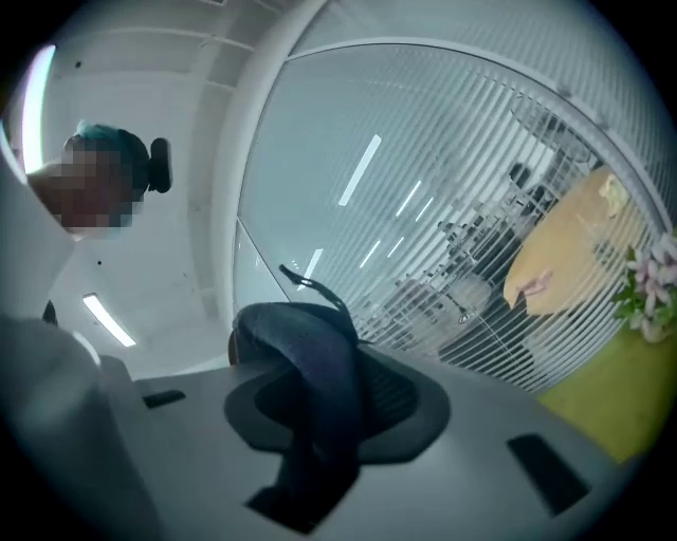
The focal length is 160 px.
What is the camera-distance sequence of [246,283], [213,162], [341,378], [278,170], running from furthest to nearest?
[213,162], [246,283], [278,170], [341,378]

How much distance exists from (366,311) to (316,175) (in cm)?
49.3

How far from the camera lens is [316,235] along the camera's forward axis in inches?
22.48

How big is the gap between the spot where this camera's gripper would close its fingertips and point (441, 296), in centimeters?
35.4

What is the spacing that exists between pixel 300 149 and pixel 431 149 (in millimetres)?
480

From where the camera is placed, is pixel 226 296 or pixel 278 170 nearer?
pixel 278 170

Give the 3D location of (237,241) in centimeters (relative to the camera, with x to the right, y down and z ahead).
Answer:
(-82.0, -21.7, 115.4)

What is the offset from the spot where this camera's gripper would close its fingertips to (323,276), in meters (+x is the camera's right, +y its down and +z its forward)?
(-0.052, -0.023, 0.486)

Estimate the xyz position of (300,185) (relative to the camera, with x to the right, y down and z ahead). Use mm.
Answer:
(-148, -323, 572)

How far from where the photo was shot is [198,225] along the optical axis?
1751mm

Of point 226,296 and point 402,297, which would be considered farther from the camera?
point 226,296

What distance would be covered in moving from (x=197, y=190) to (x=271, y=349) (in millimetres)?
2450

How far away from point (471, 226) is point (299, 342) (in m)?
0.381

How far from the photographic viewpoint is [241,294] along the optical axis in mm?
1347

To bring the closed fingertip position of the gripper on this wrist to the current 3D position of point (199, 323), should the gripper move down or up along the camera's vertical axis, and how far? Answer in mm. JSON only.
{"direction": "down", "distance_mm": 1131}

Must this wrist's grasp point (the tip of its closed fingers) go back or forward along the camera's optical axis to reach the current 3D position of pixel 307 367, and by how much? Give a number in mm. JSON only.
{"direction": "back", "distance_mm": 25}

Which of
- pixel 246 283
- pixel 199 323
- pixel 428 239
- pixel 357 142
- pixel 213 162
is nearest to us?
pixel 428 239

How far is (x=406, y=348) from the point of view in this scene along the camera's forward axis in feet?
1.424

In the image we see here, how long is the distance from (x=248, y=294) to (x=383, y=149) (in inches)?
52.64

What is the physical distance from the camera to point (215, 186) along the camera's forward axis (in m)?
1.448

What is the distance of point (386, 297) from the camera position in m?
0.445

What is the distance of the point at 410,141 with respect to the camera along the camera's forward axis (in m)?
0.305

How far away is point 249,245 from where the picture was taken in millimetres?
1001

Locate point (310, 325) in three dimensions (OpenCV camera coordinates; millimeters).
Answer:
(-17, 35, 93)

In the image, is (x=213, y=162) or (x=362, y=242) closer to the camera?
(x=362, y=242)

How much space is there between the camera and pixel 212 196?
161.3 cm

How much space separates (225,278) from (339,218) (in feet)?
5.657
